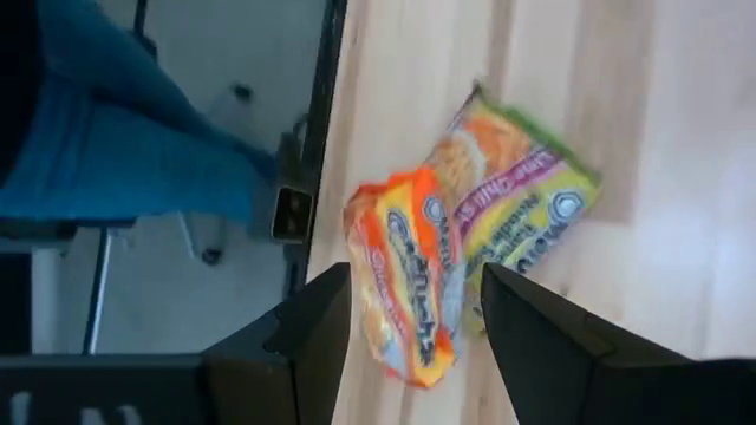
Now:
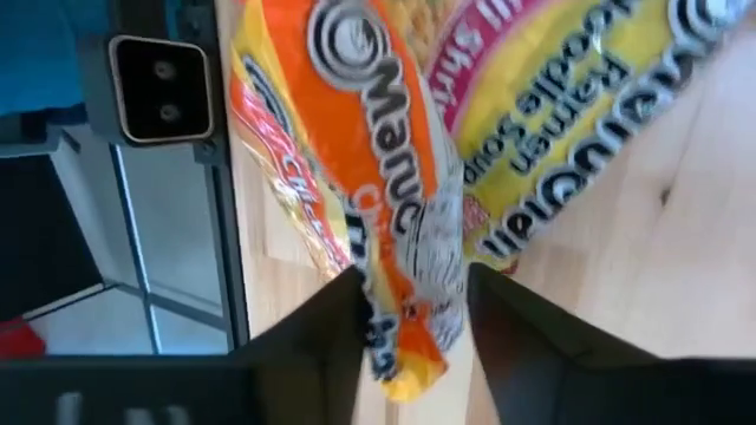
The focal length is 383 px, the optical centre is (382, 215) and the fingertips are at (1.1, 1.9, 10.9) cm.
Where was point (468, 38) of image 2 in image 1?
[468, 210]
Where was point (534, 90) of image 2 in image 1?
[497, 235]
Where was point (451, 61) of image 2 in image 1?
[459, 219]
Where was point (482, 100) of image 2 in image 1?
[474, 238]
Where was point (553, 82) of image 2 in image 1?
[505, 232]
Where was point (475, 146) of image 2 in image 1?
[470, 258]
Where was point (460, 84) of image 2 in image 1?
[463, 228]
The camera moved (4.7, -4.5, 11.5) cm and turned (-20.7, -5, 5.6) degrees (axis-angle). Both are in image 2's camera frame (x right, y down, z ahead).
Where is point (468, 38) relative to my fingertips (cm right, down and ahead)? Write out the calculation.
Match in image 1: (468, 210)
Lens distortion: small
Corrected for the turn = (468, 210) rotated by (20.7, 5, -5.6) degrees = (504, 51)
Disparity in x = 504 - 468 = 36 px
Pixels from centre = 504 - 382 = 122 px
Depth = (focal length × move right - pixels from centre × move ahead) / disparity = (383 × 4.7 - 122 × 11.5) / 36 = (1800.1 - 1403) / 36 = 397.1 / 36 = 11.0 cm
Right of the camera = (x - centre x) × depth / focal length = (468 - 382) × 11.0 / 383 = 2.5 cm
Down from the camera = (y - centre y) × depth / focal length = (38 - 215) × 11.0 / 383 = -5.1 cm
From the fingertips = (right, down, depth) - fingertips = (2.5, -5.1, 11.0) - (1.1, 1.9, 10.9) = (1.4, -7.0, 0.1) cm
Between the fingers? no
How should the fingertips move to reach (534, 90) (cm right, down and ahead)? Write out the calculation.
Match in image 1: (497, 235)
Lens distortion: small, but the shift is too small to rely on once the turn is undone
Estimated depth ≈ 10.3 cm
Right of the camera = (x - centre x) × depth / focal length = (534 - 382) × 10.3 / 383 = 4.1 cm
Down from the camera = (y - centre y) × depth / focal length = (90 - 215) × 10.3 / 383 = -3.4 cm
From the fingertips = (right, down, depth) - fingertips = (4.1, -3.4, 10.3) - (1.1, 1.9, 10.9) = (3.0, -5.3, -0.6) cm
Between the fingers? no
